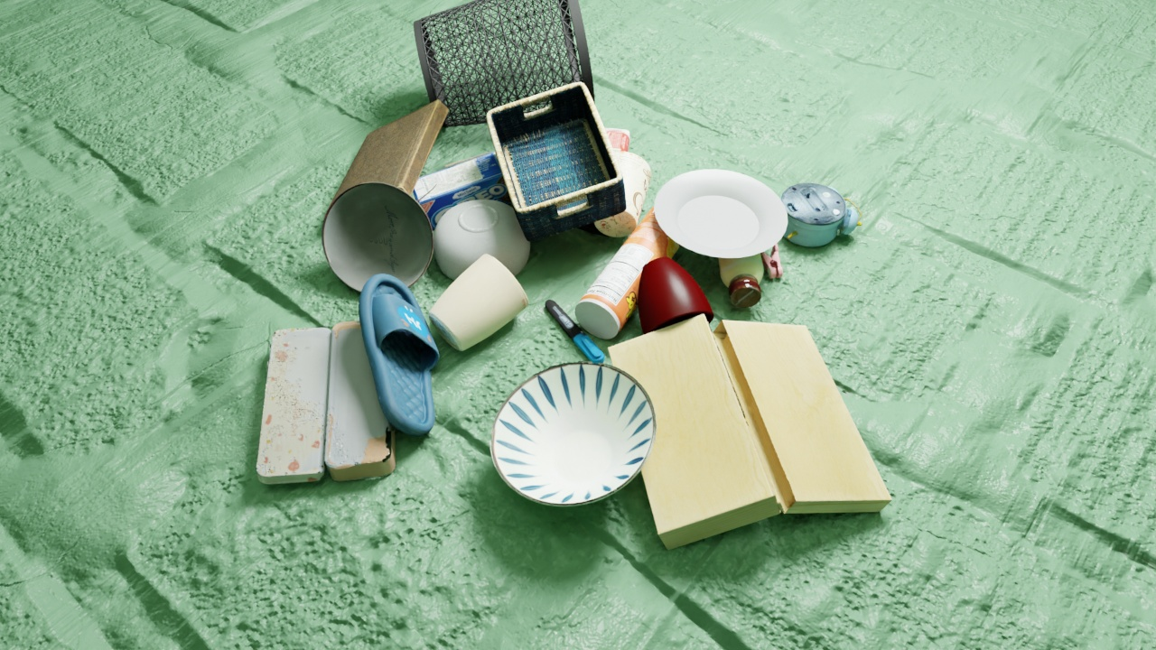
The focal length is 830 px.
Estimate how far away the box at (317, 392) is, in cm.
96.4
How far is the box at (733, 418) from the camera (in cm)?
91.9
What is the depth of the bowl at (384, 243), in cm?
109.6
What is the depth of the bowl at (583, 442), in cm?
88.9
